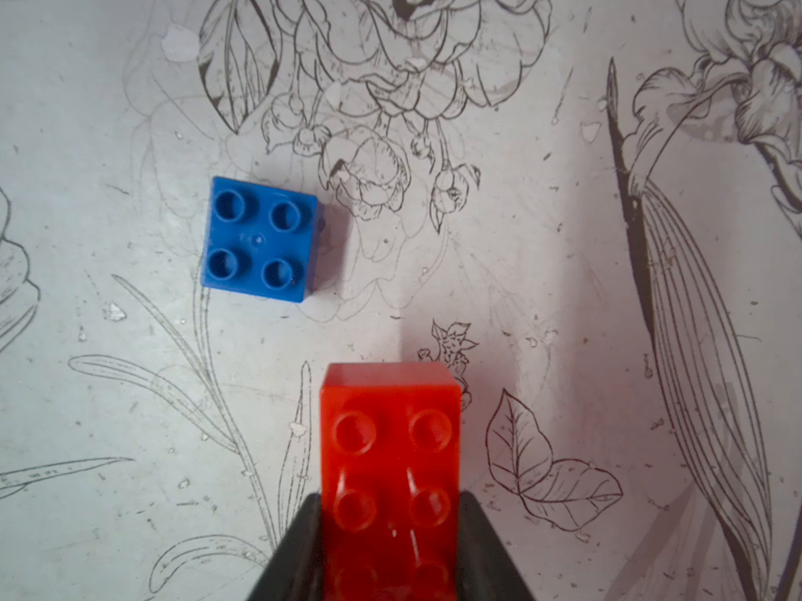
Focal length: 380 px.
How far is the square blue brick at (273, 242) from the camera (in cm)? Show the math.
True size ≈ 3.1 cm
Edge pixels: (207, 231), (313, 249)
Size in pixels = sqrt((313 - 207)^2 + (249 - 231)^2) = 108 px
Distance = focal length * true size / size in pixels = 380 * 3.1 / 108 = 10.9 cm
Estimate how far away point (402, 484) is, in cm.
8.1
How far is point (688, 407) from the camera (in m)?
0.150
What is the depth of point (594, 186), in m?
0.138
